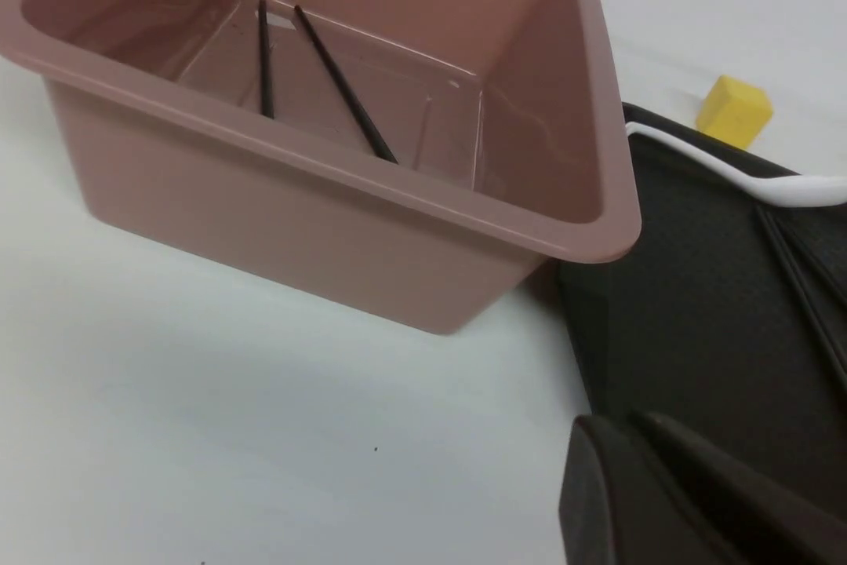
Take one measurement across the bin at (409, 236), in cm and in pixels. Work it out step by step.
Real size ≈ 20.2 cm
Edge pixels: (74, 166), (630, 166)
Size in pixels = 630 - 74 = 556 px
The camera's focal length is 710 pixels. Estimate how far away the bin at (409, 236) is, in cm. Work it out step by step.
Depth = focal length × real size / size in pixels = 710 × 20.2 / 556 = 25.8 cm
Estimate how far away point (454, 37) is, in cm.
45.5
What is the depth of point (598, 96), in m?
0.30
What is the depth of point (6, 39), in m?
0.20
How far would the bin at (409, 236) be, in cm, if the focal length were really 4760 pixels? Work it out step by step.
Depth = focal length × real size / size in pixels = 4760 × 20.2 / 556 = 172.9 cm
